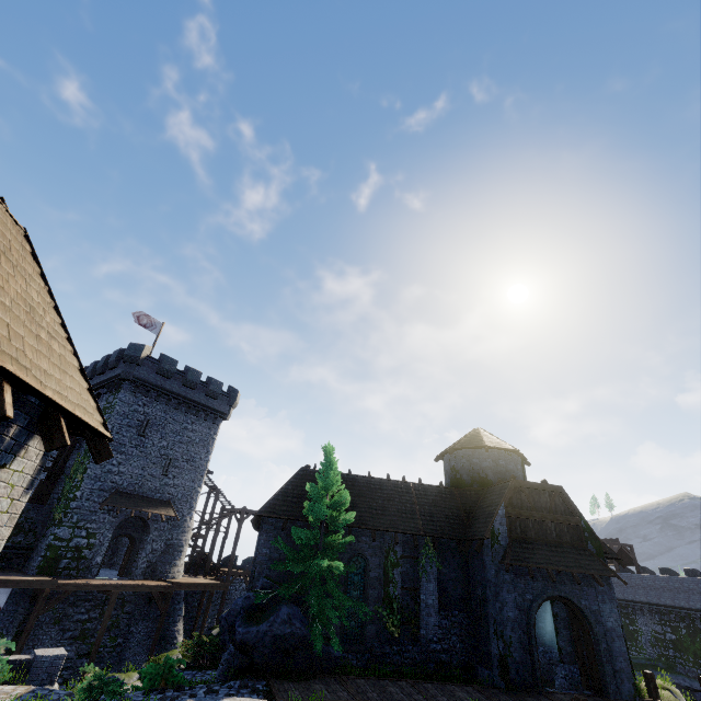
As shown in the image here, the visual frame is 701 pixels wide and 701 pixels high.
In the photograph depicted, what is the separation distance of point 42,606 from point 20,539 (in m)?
5.86

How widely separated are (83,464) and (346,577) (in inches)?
832

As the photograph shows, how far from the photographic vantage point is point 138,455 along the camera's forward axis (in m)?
28.8

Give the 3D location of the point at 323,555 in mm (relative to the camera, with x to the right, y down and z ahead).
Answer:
(-1251, 9576, 16344)

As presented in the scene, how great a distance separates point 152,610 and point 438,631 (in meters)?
21.9

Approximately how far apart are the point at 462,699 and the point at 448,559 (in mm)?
6880

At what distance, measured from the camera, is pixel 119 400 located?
94.2ft

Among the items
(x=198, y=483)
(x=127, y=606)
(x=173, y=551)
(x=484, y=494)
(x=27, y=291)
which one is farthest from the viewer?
(x=198, y=483)

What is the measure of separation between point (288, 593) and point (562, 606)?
16.0 metres

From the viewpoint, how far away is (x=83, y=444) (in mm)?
28094

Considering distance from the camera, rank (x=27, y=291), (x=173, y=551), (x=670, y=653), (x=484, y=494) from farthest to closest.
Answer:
(x=670, y=653) > (x=173, y=551) > (x=484, y=494) > (x=27, y=291)

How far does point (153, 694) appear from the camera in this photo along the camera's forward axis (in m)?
11.3

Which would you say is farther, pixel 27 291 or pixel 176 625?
pixel 176 625

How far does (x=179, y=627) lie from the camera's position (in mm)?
27219

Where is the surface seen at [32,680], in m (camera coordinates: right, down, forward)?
(-11.87, 12.31, 13.07)

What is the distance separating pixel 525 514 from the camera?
1911cm

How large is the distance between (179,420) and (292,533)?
20662 mm

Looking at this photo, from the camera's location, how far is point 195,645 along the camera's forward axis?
1978cm

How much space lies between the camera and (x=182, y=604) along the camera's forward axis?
92.6 ft

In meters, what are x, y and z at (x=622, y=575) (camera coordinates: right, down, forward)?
(31.45, 26.01, 40.50)

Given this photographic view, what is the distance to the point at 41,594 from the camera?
20.4m

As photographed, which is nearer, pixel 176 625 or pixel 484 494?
pixel 484 494

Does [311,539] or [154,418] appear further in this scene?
[154,418]
